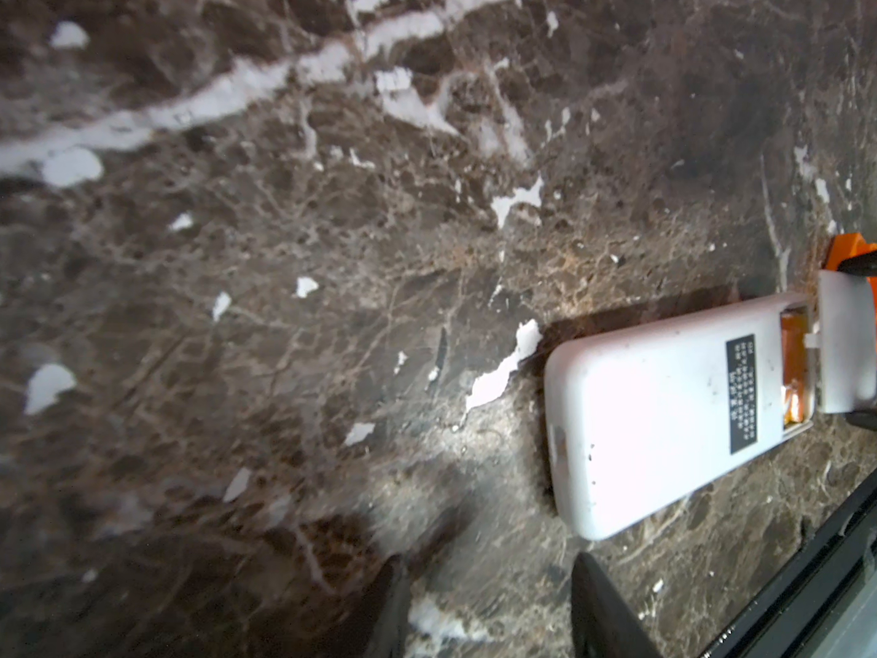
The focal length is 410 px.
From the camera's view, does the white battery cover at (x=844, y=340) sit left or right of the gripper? Right
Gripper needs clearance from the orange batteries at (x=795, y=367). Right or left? Left
